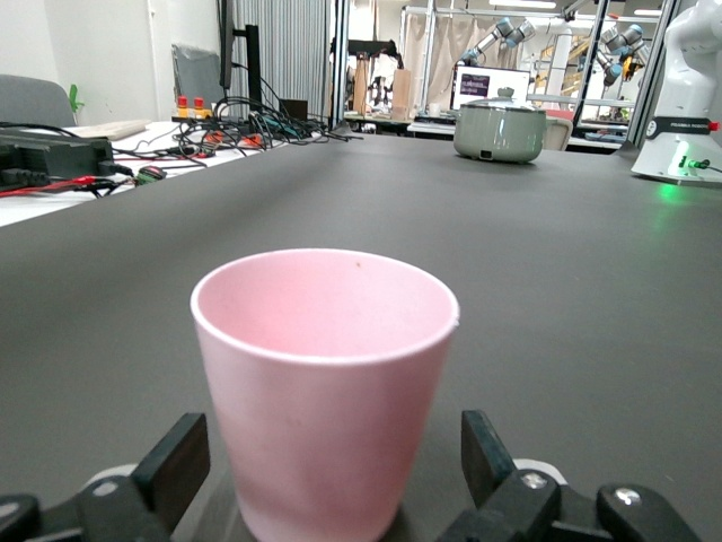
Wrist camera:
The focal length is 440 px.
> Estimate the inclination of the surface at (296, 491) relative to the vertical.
approx. 9 deg
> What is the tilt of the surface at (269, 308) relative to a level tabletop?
approx. 83 deg
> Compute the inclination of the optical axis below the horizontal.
approx. 21 deg
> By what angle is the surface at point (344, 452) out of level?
approx. 81 deg
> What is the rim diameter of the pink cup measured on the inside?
approx. 0.068m
